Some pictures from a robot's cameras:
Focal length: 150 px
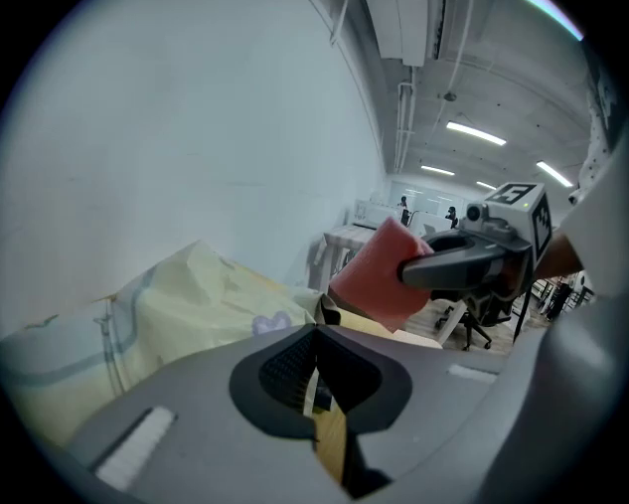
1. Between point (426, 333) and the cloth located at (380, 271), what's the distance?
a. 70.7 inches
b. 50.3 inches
a.
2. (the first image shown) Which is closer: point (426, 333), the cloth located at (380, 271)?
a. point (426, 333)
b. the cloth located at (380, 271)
b.
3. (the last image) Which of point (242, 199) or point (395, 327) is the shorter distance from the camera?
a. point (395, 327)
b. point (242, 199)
a.
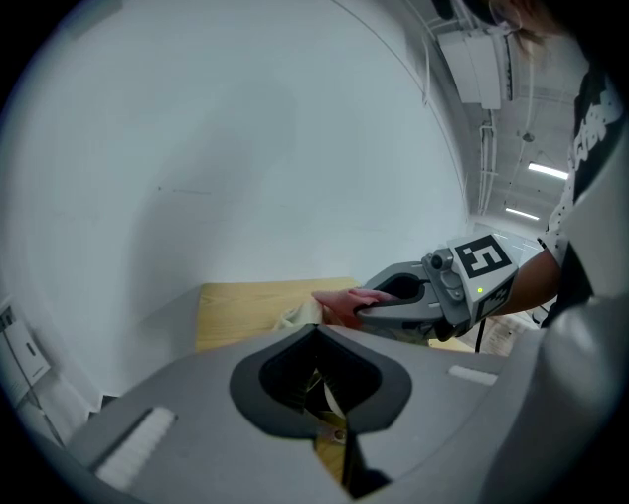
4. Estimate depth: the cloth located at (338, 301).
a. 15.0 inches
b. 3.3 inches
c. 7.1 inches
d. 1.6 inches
c.
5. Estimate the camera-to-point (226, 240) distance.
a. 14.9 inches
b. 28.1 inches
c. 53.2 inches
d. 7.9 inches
a.
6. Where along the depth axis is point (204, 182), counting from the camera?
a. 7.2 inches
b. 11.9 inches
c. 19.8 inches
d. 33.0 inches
b.
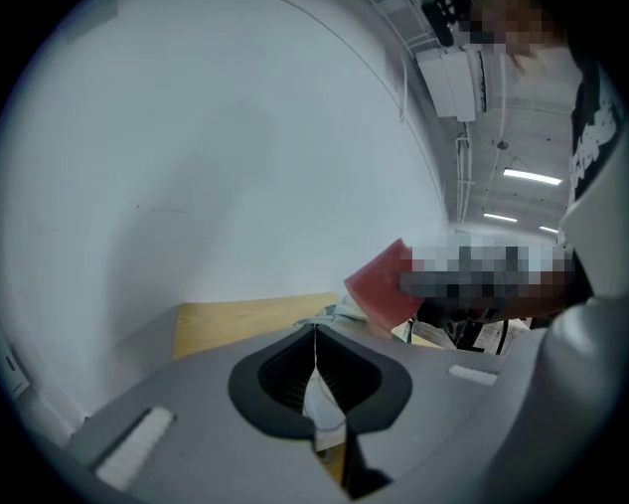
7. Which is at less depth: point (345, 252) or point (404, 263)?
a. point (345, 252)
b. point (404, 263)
b.
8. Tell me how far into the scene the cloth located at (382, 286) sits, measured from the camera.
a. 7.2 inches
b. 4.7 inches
a.
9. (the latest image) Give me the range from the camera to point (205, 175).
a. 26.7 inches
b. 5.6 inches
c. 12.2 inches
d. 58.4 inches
c.
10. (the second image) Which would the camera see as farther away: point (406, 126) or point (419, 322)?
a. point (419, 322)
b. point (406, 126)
b.
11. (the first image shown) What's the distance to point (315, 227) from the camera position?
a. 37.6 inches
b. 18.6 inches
a.
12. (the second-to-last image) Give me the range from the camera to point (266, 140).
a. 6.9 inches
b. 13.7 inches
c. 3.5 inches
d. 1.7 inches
b.
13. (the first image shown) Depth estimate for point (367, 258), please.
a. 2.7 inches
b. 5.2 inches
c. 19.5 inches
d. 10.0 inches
b.
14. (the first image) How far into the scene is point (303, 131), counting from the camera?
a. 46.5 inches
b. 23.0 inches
b.
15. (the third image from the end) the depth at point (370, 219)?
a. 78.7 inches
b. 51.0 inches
b.
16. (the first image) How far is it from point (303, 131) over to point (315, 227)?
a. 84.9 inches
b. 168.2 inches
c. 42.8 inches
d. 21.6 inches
d.
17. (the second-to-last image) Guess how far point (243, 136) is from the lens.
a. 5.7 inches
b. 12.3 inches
b.
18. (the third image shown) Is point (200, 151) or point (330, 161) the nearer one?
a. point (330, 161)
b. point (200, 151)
b.
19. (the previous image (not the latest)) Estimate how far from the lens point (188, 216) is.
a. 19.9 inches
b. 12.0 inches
b.
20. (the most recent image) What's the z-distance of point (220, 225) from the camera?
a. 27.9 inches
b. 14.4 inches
b.
